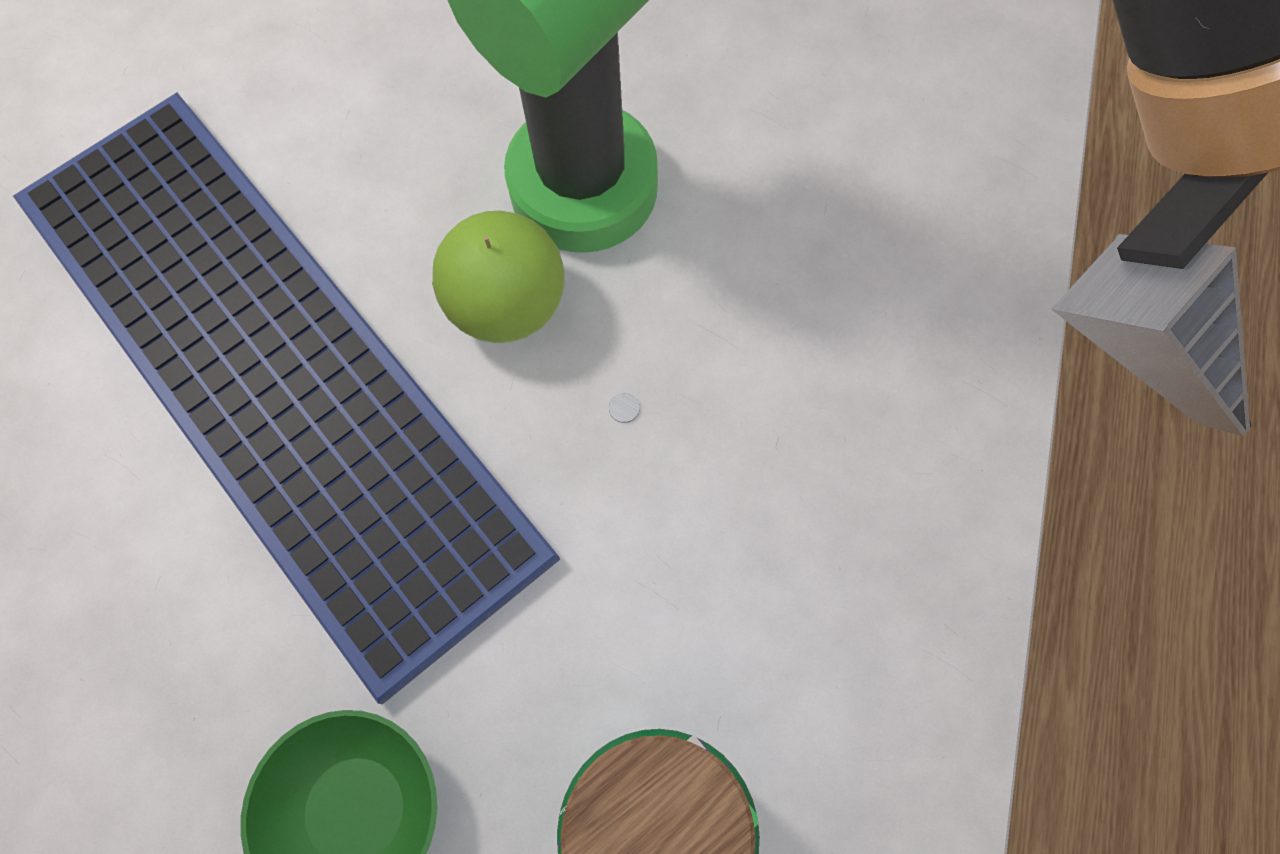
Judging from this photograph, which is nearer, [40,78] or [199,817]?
[199,817]

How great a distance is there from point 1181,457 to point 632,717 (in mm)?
1199

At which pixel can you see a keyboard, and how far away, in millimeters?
(287,396), 607 millimeters

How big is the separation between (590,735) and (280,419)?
0.878 ft

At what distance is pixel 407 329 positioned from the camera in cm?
63.9

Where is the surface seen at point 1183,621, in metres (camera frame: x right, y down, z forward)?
(0.756, 0.271, 1.362)

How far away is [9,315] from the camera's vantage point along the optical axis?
2.125 feet

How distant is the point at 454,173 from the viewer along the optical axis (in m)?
0.68

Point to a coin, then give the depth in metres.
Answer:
(624, 408), 0.616 metres

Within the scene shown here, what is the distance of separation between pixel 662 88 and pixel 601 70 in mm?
183

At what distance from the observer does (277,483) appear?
1.940 feet

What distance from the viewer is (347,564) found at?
571 mm

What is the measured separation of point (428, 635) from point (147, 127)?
409 mm

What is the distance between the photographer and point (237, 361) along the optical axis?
0.61m

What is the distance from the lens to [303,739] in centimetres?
53.4

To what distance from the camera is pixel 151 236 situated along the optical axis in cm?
64.6

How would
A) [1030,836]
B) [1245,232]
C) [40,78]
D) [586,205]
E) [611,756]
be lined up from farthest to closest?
[1245,232] > [1030,836] > [40,78] > [586,205] > [611,756]

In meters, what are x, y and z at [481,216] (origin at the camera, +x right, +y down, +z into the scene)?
(-0.095, -0.126, 0.588)

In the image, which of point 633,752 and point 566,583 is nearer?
point 633,752
